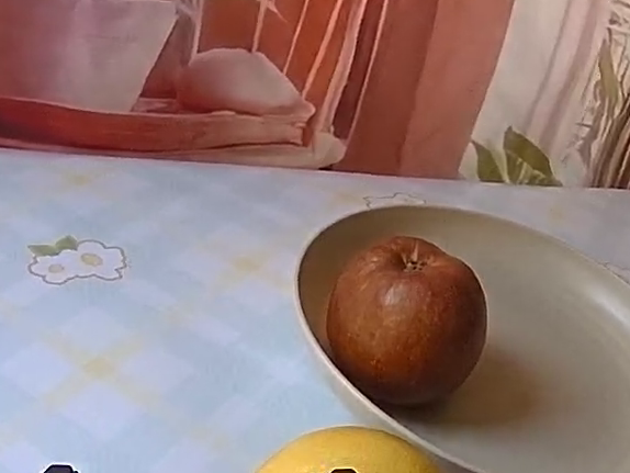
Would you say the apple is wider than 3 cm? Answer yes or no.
yes
